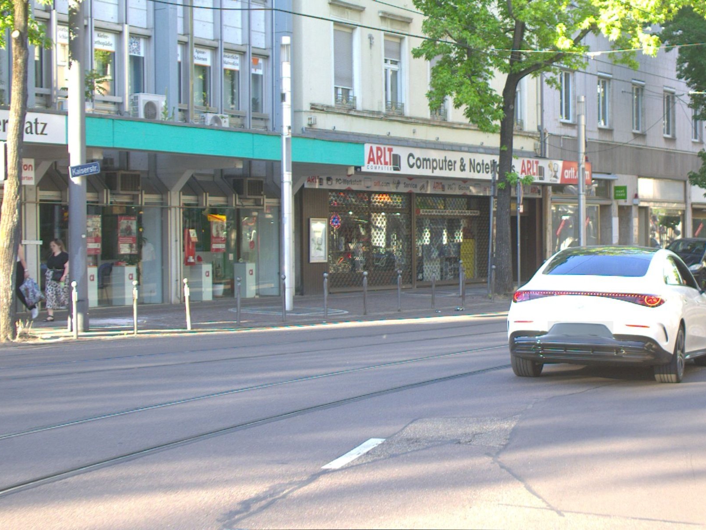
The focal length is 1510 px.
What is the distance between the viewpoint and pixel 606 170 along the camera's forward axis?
5499 cm

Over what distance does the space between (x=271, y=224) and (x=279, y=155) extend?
5214 millimetres

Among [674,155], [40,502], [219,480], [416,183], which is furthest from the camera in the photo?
[674,155]

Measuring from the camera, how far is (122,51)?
112 ft

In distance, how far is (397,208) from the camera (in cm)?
4286

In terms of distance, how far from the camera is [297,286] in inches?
1320

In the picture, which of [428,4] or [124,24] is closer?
[124,24]

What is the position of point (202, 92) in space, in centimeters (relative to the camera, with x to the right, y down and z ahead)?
(-360, -411, 3632)

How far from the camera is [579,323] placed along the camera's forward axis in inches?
599

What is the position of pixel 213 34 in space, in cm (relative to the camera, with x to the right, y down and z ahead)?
(-341, -558, 3692)

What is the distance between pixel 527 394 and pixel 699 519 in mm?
6571

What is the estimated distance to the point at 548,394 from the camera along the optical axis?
1506 centimetres

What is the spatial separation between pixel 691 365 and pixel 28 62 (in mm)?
19371

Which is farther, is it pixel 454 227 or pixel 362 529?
pixel 454 227

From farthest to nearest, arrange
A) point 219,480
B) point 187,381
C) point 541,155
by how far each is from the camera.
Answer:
point 541,155 → point 187,381 → point 219,480

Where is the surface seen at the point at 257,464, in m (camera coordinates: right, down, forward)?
(-0.65, 1.34, 10.29)

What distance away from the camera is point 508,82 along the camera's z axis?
159 ft

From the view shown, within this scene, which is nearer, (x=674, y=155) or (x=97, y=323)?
(x=97, y=323)

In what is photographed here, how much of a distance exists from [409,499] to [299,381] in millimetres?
7377

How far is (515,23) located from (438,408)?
2870 cm

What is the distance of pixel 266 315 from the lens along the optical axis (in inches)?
1243

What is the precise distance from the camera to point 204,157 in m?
34.8

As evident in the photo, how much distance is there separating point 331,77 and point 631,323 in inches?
1018
